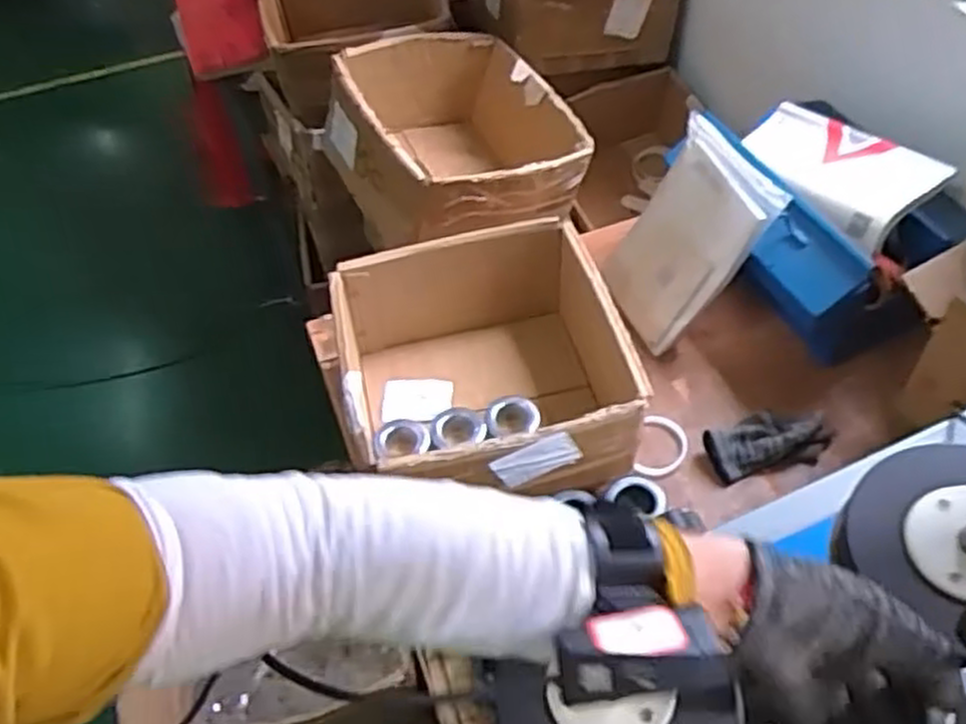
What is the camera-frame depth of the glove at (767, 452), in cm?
99.3
